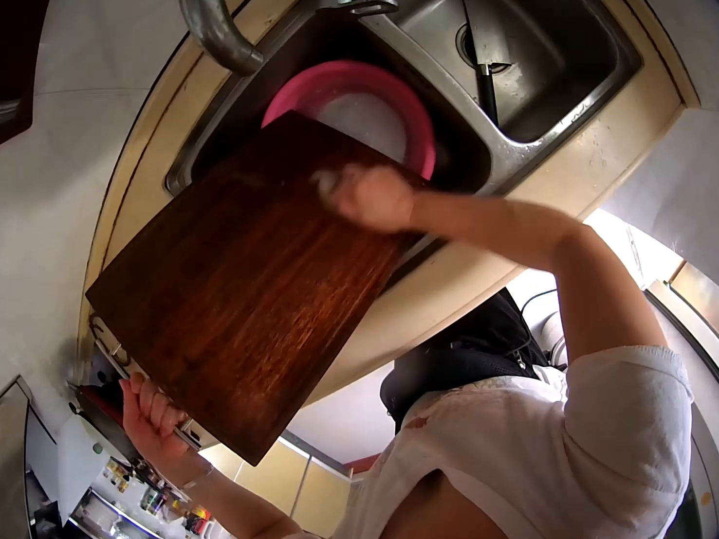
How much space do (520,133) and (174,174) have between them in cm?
59.3

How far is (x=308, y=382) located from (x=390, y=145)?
0.396 meters

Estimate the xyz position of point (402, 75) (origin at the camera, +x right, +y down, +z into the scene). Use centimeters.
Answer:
(6.9, -29.0, 38.0)

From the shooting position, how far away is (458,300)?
400 mm

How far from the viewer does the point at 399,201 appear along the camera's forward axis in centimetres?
34.1

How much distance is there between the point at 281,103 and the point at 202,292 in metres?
0.338

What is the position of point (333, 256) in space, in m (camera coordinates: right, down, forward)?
(-0.031, -0.016, 0.358)

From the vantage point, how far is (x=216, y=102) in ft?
1.120

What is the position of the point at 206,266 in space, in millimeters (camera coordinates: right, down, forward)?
(-178, -3, 318)

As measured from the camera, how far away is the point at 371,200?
13.41 inches

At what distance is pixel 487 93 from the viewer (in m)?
0.428

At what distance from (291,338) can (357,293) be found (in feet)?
0.302

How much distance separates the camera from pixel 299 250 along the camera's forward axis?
1.154 ft

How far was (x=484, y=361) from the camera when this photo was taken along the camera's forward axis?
382 mm

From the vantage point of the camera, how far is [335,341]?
31.8cm

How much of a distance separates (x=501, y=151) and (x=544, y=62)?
301mm

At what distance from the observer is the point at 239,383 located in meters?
0.271

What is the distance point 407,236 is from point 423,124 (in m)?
0.192
